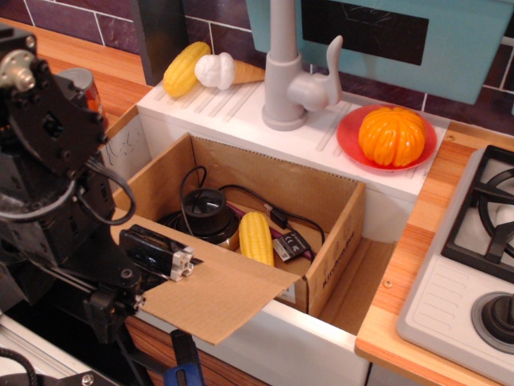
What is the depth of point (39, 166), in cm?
18.7
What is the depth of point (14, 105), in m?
0.161
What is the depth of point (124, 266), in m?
0.242
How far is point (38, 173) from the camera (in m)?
0.197
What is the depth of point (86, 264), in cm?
24.1
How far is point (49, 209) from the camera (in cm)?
20.5
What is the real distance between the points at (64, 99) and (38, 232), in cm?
6.6
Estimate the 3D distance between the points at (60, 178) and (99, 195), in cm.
4.8
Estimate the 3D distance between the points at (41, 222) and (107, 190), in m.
0.045
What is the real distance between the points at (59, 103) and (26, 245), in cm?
8.7
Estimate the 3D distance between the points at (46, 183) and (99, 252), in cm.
5.4
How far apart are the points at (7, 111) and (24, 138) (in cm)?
1.4
